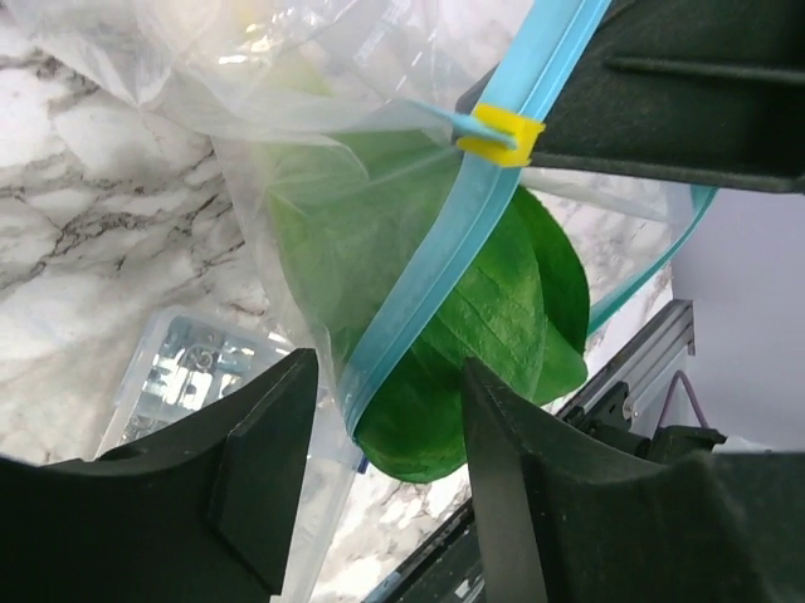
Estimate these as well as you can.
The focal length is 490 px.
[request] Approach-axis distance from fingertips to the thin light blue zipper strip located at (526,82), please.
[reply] I'd say 2.3 centimeters.
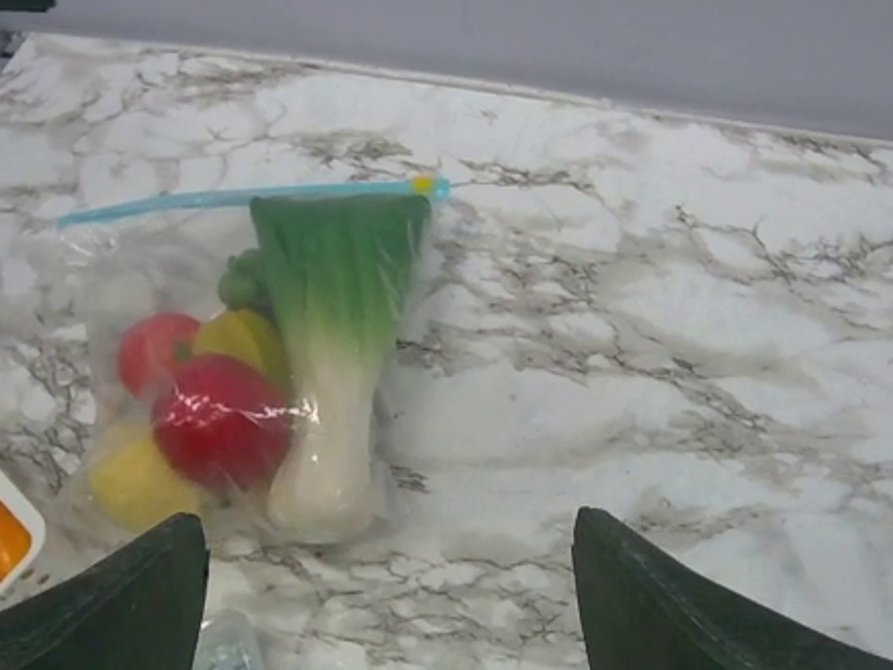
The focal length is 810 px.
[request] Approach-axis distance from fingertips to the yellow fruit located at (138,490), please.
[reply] I'd say 19.0 centimeters.
